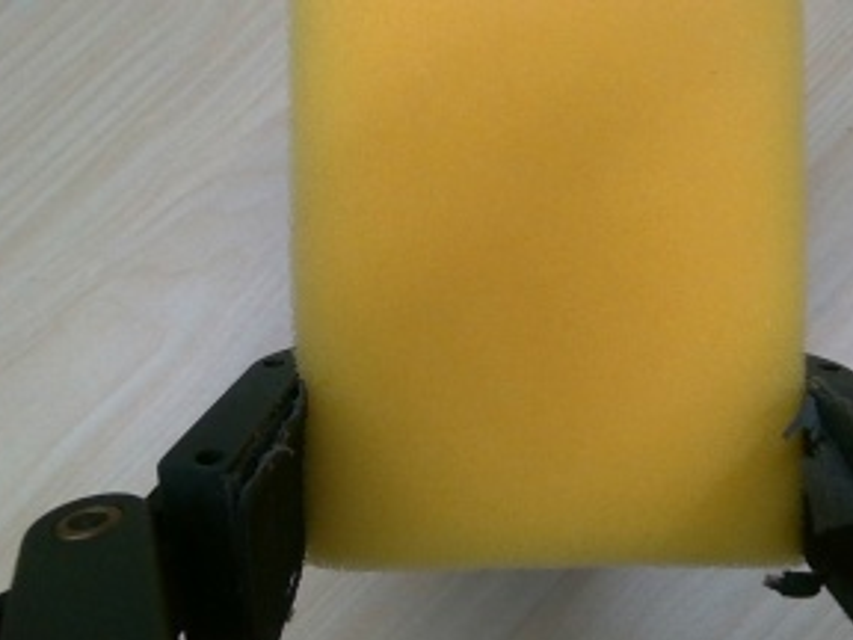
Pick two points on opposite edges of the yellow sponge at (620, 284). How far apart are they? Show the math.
True size ≈ 6.8 cm
Opposite edges: (294, 284), (801, 284)
Size in pixels = 801 - 294 = 507 px
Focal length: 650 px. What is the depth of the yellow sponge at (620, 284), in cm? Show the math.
Distance from the camera = focal length · true size / size in pixels = 650 · 6.8 / 507 = 8.7 cm
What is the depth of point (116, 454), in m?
0.178
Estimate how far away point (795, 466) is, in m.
0.085
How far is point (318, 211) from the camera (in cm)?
8.5
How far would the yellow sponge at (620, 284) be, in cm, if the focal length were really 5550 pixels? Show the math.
Distance from the camera = focal length · true size / size in pixels = 5550 · 6.8 / 507 = 74.4 cm
